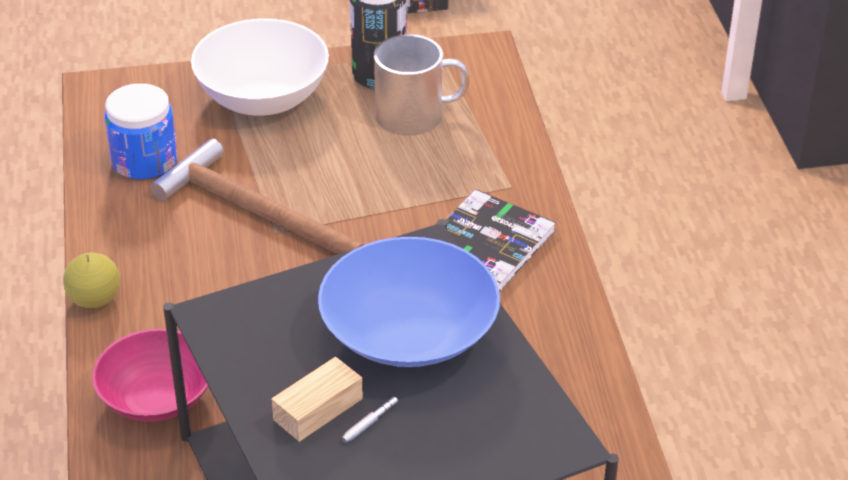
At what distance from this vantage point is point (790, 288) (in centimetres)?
323.4

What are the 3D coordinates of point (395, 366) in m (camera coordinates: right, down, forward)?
(-0.028, 0.123, 1.655)

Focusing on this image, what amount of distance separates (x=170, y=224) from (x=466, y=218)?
367 mm

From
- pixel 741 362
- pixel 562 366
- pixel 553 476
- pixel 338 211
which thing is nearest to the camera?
pixel 553 476

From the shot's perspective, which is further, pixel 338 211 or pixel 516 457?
pixel 338 211

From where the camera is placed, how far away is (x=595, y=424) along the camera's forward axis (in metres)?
1.864

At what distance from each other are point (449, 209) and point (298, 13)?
1883 mm

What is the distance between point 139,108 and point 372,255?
539 millimetres

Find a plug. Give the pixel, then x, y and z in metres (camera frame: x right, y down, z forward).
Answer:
(367,421), at (-0.053, 0.169, 1.589)

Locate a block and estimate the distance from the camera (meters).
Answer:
(317, 398), 1.583 meters

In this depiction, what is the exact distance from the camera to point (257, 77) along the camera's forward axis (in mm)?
2335

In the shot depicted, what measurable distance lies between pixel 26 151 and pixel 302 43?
1385mm

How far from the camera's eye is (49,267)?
128.93 inches

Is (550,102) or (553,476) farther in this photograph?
(550,102)

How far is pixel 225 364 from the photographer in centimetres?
165.6

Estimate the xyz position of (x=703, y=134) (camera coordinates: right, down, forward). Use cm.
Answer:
(59.0, -22.3, 359.0)

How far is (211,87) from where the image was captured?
221.8 cm

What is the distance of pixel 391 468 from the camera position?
5.109 ft

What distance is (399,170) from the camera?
2.191 m
